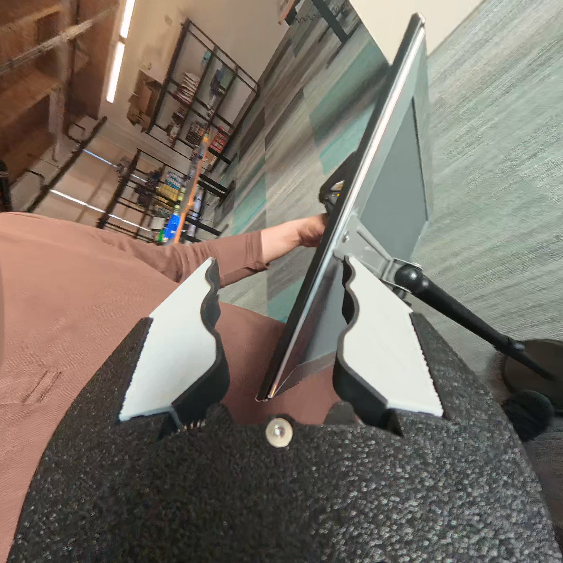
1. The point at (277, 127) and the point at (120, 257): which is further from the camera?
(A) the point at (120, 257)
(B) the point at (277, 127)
B
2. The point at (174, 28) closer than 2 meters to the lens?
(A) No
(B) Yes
A
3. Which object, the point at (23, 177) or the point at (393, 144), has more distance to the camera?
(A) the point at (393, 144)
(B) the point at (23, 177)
B
